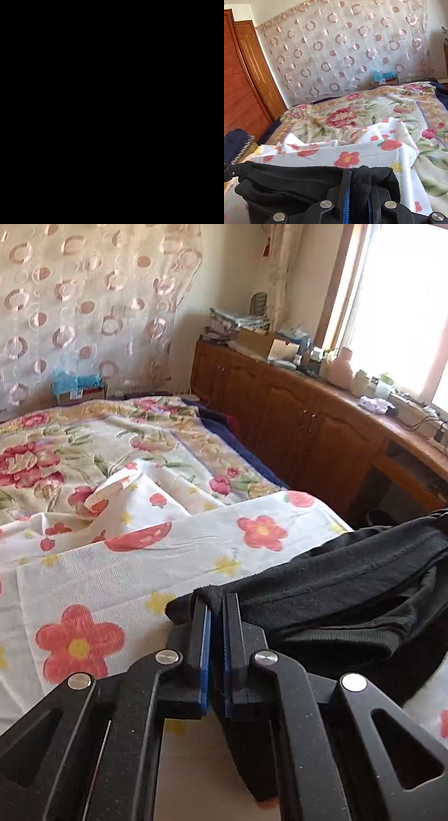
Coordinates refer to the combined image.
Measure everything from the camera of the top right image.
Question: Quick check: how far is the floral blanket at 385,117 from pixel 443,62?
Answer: I get 143 centimeters.

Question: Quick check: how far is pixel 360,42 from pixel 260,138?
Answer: I get 155 centimeters.

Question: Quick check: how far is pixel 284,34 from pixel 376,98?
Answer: I get 168 centimeters.

